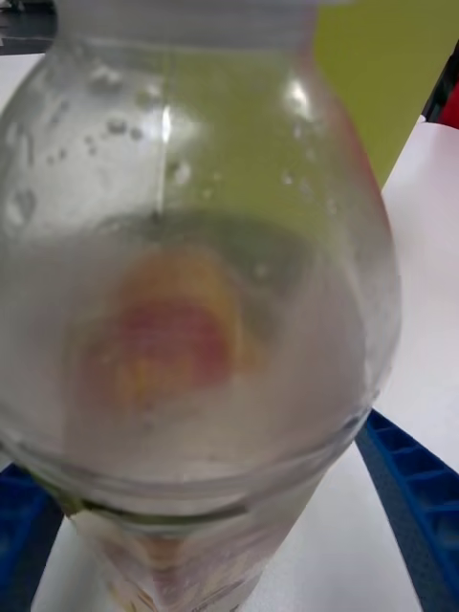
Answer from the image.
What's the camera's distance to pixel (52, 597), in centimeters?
About 14.4 centimeters.
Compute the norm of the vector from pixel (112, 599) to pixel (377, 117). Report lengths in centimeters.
About 25.6 centimeters.
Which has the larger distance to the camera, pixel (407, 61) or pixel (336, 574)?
Pixel (407, 61).
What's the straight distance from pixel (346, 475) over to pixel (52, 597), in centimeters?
About 13.7 centimeters.
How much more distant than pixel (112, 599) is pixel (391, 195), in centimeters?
About 27.0 centimeters.
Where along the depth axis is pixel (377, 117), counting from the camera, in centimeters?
About 20.1 centimeters.
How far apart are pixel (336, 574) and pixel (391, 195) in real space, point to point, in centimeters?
About 37.5 centimeters.
